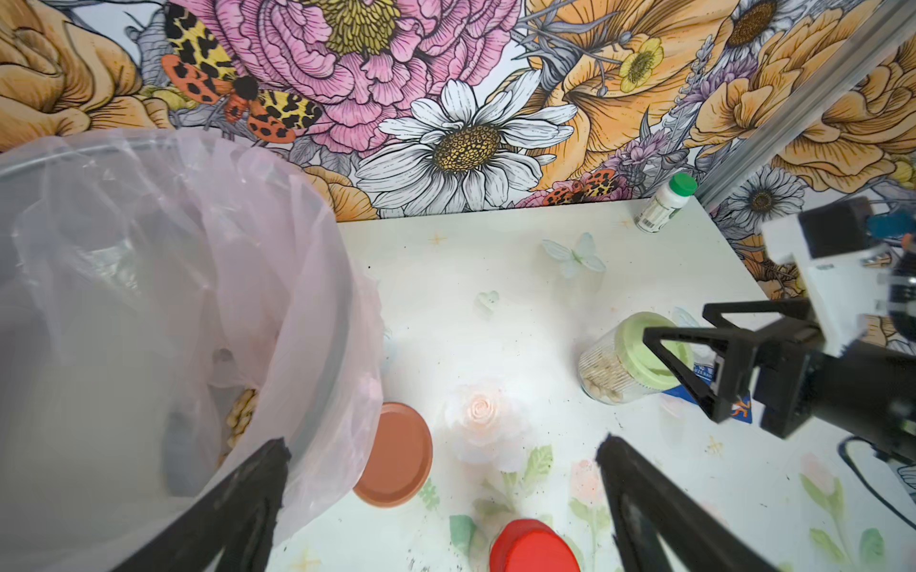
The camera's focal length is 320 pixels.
Would the pinkish liner seen at [149, 296] have to move leftward in the picture to reach its centre?
no
A curtain drawn across the picture starting from the right side would cover which first, the brown lid seen at [393, 455] or the pinkish liner seen at [149, 296]?
the brown lid
In an image editor, if I drag the gripper horizontally until it overlaps the brown lid seen at [393, 455], which direction, left or right, do I drag?
left
